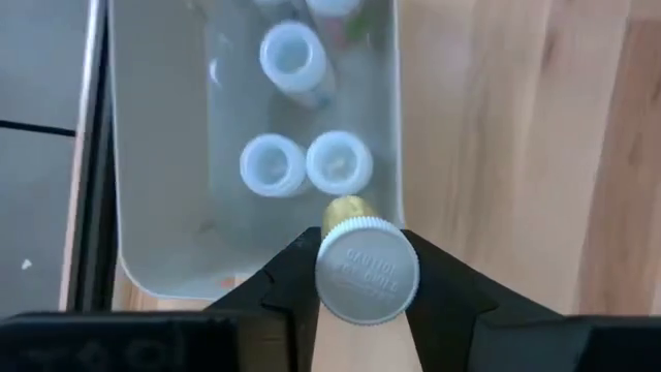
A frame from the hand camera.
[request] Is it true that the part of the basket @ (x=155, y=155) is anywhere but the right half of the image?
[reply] Yes
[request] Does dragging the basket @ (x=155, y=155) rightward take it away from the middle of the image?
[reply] No
